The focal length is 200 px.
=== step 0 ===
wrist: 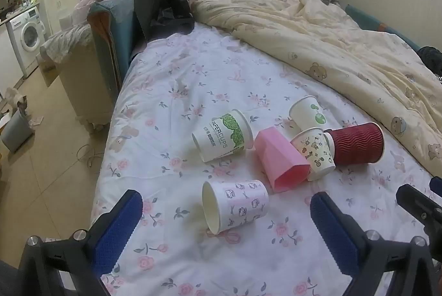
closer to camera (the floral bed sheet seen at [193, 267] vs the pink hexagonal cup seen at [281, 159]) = the floral bed sheet
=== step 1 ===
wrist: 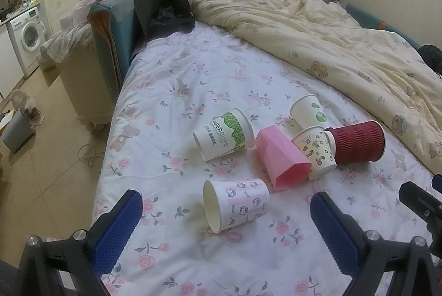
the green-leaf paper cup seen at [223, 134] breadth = 61 mm
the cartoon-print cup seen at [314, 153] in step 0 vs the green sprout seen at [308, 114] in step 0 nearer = the cartoon-print cup
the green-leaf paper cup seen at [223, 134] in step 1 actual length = 87 mm
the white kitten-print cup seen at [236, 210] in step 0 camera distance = 216 mm
